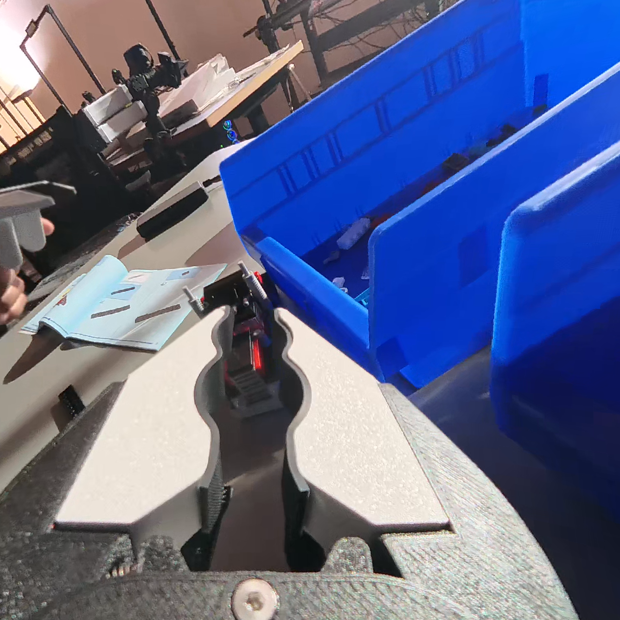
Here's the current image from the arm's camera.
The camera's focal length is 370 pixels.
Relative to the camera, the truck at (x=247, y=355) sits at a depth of 21.2 centimeters.
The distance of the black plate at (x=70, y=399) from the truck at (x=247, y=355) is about 21.7 centimeters.
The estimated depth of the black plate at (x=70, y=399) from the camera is 30.9 centimeters.
